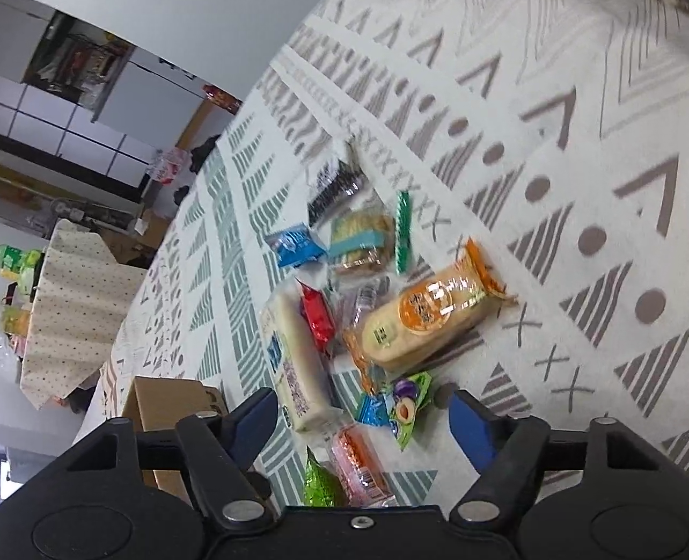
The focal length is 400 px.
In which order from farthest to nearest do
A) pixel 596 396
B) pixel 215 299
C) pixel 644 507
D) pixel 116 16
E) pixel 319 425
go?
1. pixel 116 16
2. pixel 215 299
3. pixel 319 425
4. pixel 596 396
5. pixel 644 507

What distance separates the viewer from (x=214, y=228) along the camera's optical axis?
1.863 ft

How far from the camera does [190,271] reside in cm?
59.8

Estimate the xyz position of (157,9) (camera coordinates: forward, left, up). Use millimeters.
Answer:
(1108, 698, 1003)

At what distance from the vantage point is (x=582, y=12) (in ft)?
0.619

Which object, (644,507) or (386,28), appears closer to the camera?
(644,507)

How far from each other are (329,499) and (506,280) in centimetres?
17.4

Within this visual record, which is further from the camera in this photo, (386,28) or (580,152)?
(386,28)

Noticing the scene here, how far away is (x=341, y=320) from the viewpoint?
0.279 meters

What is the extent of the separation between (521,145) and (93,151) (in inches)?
138.85

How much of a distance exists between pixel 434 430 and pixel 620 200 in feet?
0.544

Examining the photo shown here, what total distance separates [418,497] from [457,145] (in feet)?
0.767

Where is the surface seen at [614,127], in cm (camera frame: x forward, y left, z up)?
(17.4, -14.9, 8.7)

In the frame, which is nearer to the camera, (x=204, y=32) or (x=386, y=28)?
(x=386, y=28)

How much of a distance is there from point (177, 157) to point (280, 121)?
7.534 feet

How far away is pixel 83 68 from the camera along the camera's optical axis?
2.225m

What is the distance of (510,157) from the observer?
0.226 m

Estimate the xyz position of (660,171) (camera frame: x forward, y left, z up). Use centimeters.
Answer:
(15.1, -15.9, 5.8)

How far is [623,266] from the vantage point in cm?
16.1

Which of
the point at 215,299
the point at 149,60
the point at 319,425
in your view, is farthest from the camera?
the point at 149,60

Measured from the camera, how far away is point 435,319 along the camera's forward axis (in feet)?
0.683

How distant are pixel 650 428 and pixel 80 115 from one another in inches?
140.35

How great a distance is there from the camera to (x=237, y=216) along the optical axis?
1.678ft
